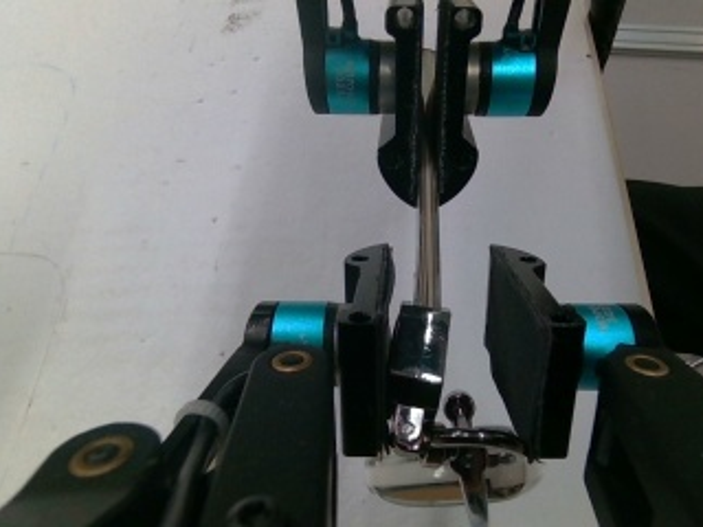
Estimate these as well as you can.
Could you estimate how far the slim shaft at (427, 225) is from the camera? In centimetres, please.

10.6 cm

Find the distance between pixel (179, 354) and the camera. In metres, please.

0.215 m

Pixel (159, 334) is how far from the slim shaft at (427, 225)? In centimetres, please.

15.9 cm

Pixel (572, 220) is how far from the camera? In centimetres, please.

21.7 cm

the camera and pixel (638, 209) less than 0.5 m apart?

Yep

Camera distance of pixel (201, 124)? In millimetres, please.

272 mm

